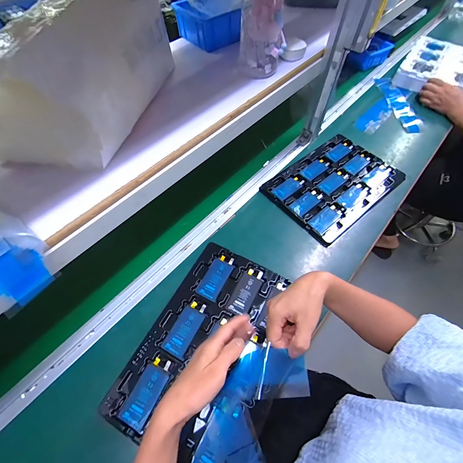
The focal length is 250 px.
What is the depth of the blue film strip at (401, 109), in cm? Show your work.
Endpoints: (382, 78), (417, 133)
Real size ≈ 22.7 cm
Size in the image = sqrt((417 - 382)^2 + (133 - 78)^2) = 65 px
Distance = focal length * real size / size in the image = 250 * 22.7 / 65 = 87.3 cm
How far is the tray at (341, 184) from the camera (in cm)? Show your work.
Endpoints: (259, 189), (405, 175)
Real size ≈ 39.3 cm
Size in the image = sqrt((405 - 259)^2 + (189 - 175)^2) = 147 px
Distance = focal length * real size / size in the image = 250 * 39.3 / 147 = 66.8 cm
